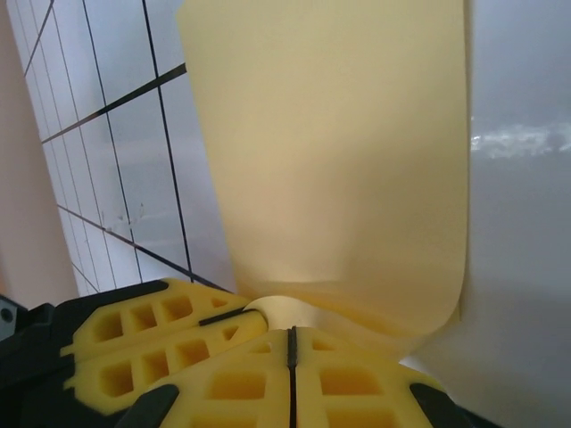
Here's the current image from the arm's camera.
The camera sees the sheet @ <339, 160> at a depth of 9.3 cm.
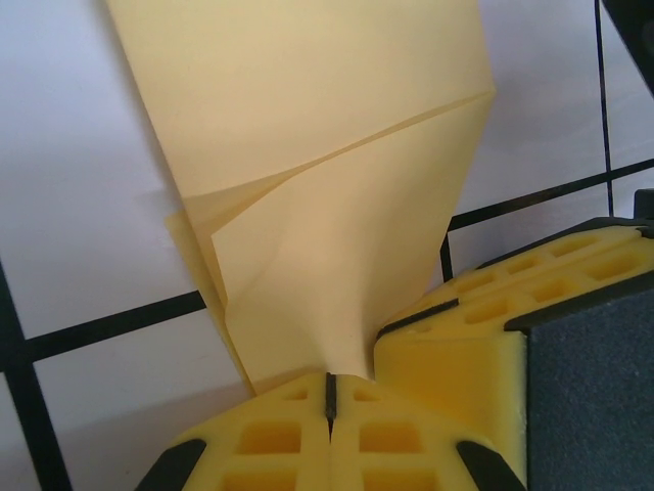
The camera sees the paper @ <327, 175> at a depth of 9.3 cm.
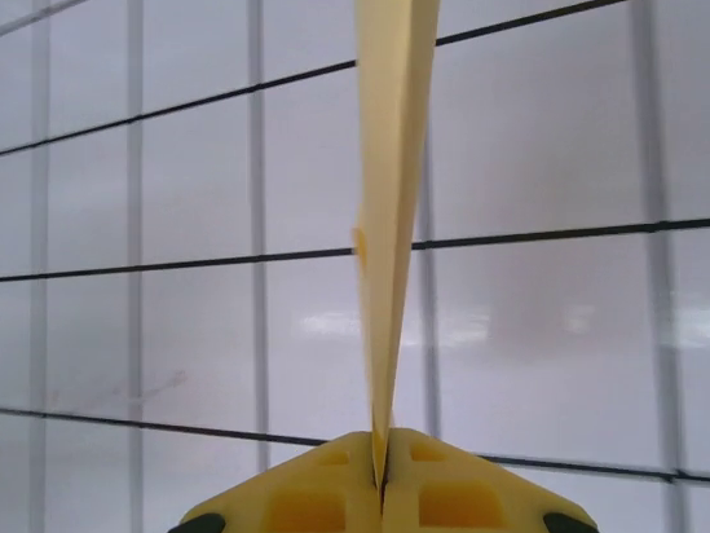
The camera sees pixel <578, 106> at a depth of 21.8 cm.
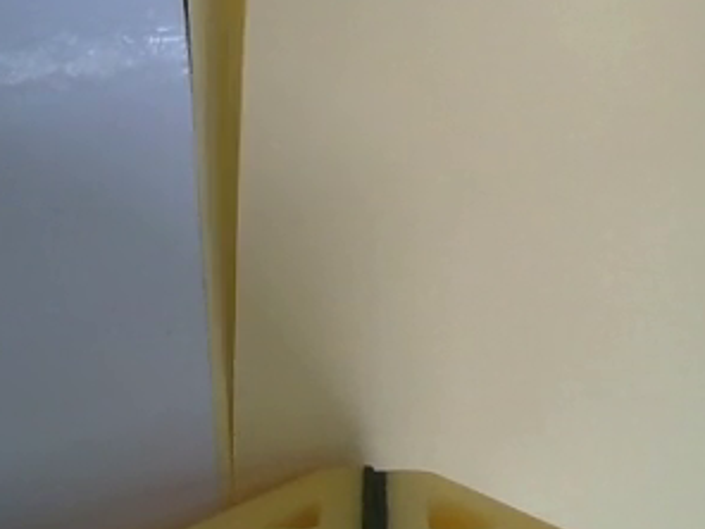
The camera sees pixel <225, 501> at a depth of 8.9 cm.
